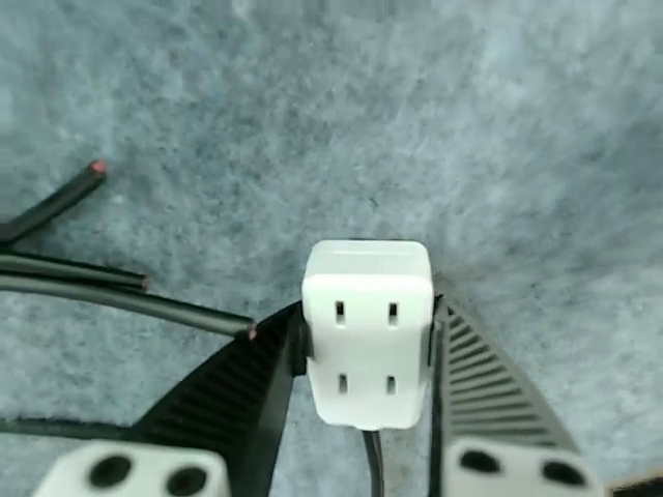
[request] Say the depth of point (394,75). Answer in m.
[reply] ~0.093 metres
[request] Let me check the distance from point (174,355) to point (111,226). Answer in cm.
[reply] ~4.3 centimetres
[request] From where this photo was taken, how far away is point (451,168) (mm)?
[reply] ~105 millimetres
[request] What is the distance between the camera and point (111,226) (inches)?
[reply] ~4.2 inches
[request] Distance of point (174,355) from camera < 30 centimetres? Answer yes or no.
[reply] Yes
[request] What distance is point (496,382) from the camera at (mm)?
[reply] ~95 millimetres
